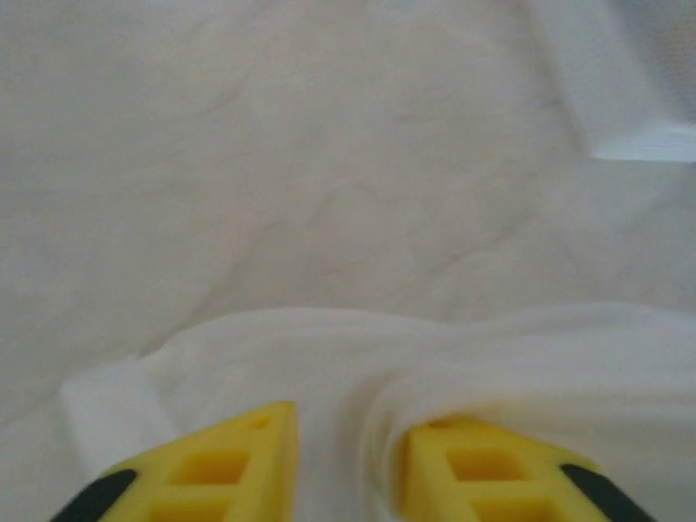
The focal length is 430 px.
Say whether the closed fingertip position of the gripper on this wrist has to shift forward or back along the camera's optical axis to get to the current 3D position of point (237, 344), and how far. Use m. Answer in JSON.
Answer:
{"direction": "forward", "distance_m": 0.216}

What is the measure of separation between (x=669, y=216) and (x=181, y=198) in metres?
0.539

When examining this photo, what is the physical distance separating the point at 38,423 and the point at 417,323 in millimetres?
271

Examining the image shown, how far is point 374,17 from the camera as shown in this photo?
18.87 inches

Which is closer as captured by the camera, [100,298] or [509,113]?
[100,298]

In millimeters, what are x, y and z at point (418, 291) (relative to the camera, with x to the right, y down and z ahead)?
(65, 25, 366)

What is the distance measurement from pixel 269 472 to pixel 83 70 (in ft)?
1.331

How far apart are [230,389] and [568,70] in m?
0.502

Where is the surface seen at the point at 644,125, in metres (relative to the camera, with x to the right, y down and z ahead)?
(0.287, -0.130, 0.401)

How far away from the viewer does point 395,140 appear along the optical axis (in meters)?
0.421

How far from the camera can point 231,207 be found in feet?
1.139

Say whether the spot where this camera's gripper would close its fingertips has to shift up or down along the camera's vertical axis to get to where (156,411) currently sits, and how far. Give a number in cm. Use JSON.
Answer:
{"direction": "down", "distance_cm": 6.2}

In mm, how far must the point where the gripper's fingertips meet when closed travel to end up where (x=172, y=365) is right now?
233

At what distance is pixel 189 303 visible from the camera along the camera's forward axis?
0.310m

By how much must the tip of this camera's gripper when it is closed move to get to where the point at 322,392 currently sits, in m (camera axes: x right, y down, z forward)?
(-0.015, 0.059, 0.218)

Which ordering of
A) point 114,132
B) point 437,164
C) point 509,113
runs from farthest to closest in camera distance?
point 509,113 > point 437,164 > point 114,132

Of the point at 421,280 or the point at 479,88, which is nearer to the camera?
the point at 421,280

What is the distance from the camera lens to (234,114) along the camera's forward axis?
381 millimetres

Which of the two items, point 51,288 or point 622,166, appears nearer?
point 51,288

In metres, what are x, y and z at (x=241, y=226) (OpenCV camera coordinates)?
(-0.080, -0.029, 0.343)

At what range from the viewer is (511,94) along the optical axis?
497mm

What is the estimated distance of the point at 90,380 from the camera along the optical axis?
27.5 centimetres

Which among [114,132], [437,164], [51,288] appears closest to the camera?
[51,288]

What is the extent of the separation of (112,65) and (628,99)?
477mm

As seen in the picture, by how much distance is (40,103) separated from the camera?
334 mm

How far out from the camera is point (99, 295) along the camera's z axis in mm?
295

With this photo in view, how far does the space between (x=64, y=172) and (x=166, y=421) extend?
201 millimetres
